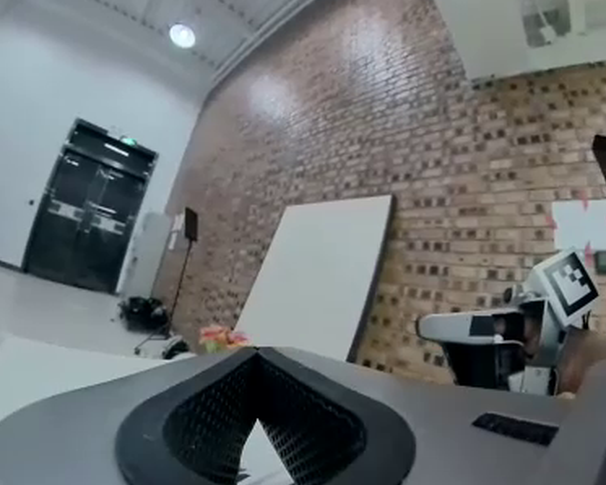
The surface at (419, 310) vs the surface at (303, 23): is the first one nearer the camera? Return a boolean.
=> true
The surface at (333, 74) vs the surface at (132, 295): is the first one nearer the camera? Return a boolean.
=> true
Between the surface at (161, 8) and the surface at (132, 295), how far is it? Use meters. Leave out the unit.
=> 6.07
Where along the depth axis is the surface at (117, 194), counting from the camera? Use meters. Leave out the unit.
=> 4.14
How much distance separates the camera from the surface at (161, 8)? Use meters. Leave out the unit.
=> 3.40
How far is the surface at (124, 249) from where the picture was taken? Use meters. Leave out the unit.
=> 4.31
How far is it from the surface at (117, 194) over to the surface at (333, 74)? Use meters. Leave out the unit.
=> 4.66
